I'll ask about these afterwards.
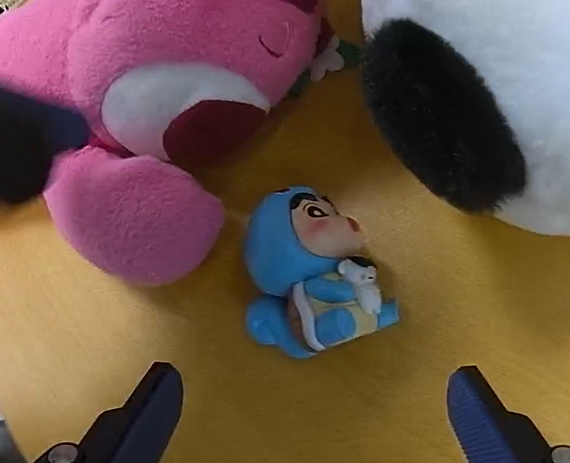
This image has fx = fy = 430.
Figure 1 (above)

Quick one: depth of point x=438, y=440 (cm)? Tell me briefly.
Depth: 14.4 cm.

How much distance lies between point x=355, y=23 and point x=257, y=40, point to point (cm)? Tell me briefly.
11.5 cm or so.

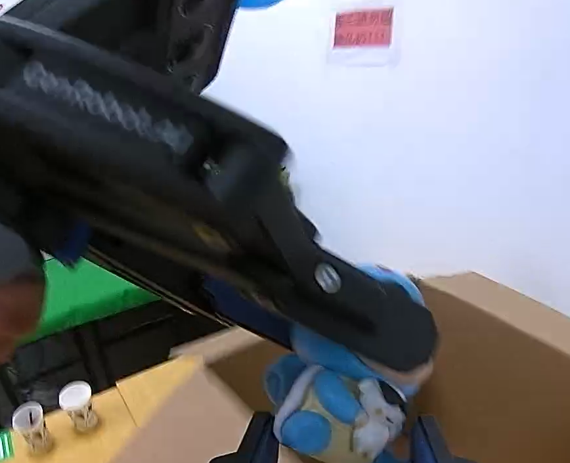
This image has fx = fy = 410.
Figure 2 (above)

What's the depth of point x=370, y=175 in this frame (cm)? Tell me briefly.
Close to 111.6 cm.

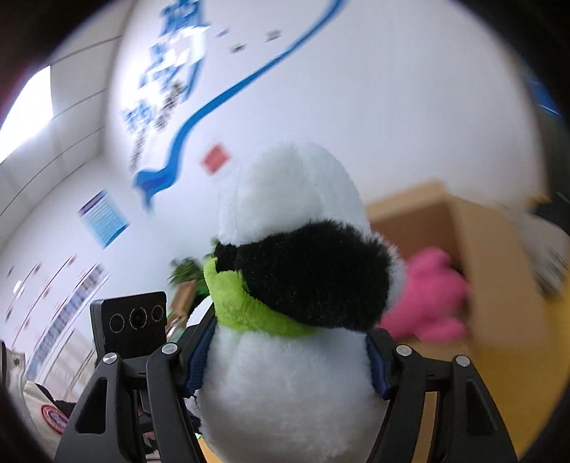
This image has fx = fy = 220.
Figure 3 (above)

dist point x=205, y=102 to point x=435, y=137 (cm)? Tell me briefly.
107.4 cm or so.

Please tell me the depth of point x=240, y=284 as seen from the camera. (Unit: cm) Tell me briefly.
8.6 cm.

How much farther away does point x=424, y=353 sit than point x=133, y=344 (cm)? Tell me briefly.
Around 28.6 cm, I think.

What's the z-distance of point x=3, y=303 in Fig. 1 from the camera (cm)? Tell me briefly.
Roughly 26.4 cm.

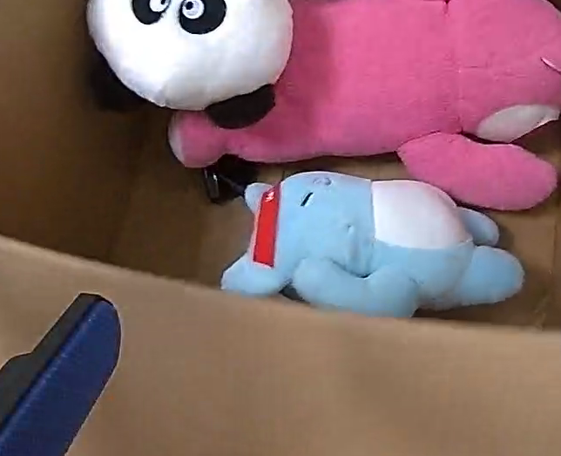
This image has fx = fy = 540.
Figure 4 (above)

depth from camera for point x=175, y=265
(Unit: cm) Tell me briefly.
Point x=175, y=265 sits about 48.8 cm away.

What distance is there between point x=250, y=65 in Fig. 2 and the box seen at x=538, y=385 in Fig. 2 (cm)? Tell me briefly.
Straight line: 148.6 cm.

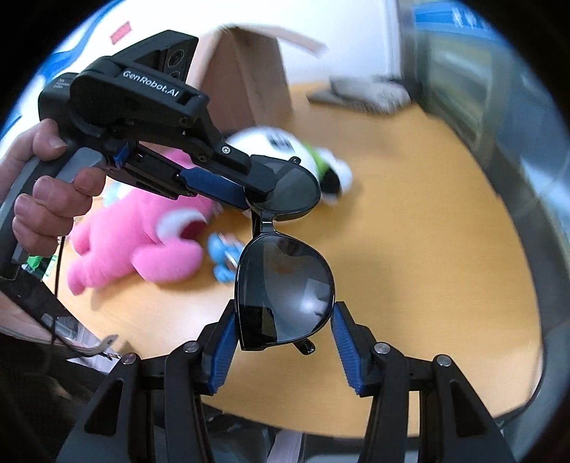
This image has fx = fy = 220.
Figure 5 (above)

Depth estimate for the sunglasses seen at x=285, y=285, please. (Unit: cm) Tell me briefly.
11.3 cm, roughly.

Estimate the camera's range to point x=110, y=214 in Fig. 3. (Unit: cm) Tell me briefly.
About 196.4 cm from the camera.

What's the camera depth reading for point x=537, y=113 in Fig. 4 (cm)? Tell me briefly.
36.6 cm or so.

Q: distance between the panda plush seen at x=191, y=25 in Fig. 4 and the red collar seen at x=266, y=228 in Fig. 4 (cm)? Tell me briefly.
That's roughly 14.1 cm.

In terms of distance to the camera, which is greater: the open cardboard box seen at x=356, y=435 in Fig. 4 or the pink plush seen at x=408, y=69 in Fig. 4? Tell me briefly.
Probably the pink plush.

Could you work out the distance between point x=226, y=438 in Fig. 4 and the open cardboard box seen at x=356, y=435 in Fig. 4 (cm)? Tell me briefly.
Straight line: 5.5 cm.

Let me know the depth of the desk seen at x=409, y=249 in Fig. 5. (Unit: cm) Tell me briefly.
Somewhere near 26.3 cm.

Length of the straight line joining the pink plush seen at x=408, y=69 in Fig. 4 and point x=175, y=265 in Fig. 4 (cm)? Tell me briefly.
Close to 26.9 cm.

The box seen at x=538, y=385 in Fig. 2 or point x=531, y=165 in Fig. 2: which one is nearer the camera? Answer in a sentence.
The box seen at x=538, y=385 in Fig. 2 is closer to the camera.

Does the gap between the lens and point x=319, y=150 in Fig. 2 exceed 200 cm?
no

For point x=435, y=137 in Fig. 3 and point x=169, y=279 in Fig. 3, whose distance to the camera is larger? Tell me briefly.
Point x=169, y=279 in Fig. 3 sits farther back.

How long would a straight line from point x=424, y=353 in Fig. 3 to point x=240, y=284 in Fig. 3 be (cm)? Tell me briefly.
Roughly 55.1 cm.

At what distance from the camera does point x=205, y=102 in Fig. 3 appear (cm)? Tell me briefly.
Approximately 92.3 cm.

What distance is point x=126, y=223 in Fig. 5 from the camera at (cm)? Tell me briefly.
Around 28.3 cm.

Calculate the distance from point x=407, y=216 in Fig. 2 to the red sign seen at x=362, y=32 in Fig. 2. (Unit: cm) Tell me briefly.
About 56.0 cm apart.

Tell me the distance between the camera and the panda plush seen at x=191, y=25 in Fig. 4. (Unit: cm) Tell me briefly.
It's 32.6 cm away.

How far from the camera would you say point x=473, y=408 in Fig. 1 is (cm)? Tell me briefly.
It's about 9.1 cm away.

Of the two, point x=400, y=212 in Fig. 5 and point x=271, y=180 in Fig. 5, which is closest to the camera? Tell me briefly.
Going with point x=271, y=180 in Fig. 5.

